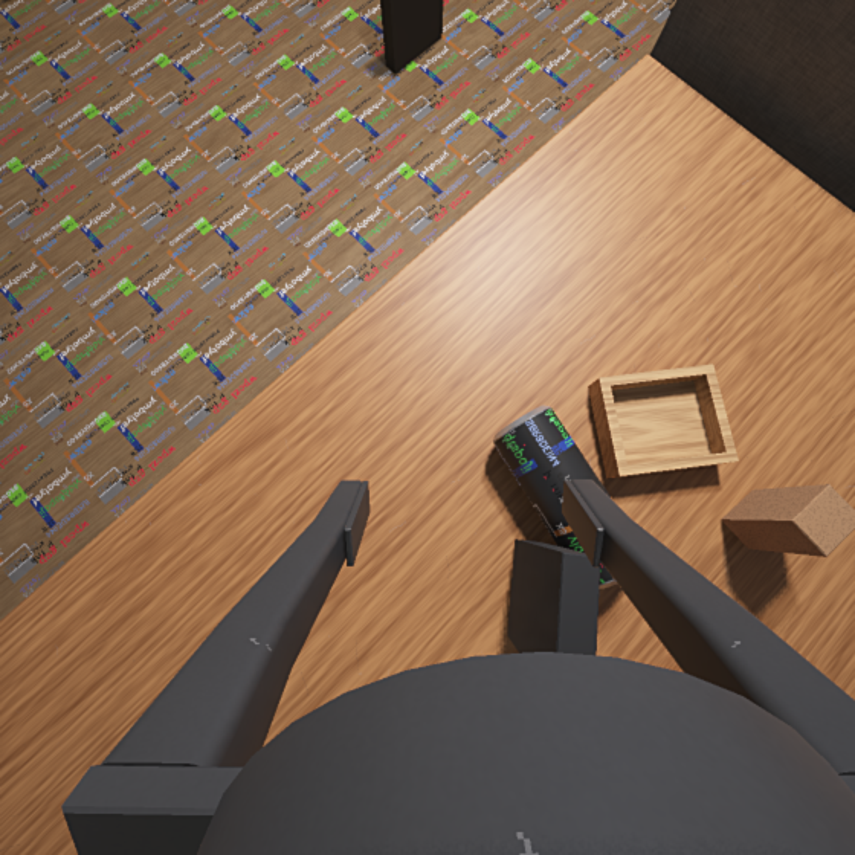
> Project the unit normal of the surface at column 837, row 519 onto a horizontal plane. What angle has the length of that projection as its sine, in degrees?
About 0°
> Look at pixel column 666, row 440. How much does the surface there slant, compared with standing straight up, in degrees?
About 90°
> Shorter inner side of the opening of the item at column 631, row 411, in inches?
About 2.6 in
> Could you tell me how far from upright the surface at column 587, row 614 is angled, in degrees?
About 90°
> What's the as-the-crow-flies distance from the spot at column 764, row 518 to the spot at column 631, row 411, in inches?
About 4.7 in
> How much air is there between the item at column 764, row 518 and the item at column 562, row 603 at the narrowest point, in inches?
About 5.9 in
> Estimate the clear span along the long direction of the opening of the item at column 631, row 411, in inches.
About 3.1 in
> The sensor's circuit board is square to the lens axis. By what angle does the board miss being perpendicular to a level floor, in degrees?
About 79°
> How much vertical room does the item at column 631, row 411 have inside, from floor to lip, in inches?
About 0.7 in
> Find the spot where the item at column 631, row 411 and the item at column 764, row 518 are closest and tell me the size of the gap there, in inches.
About 1.3 in
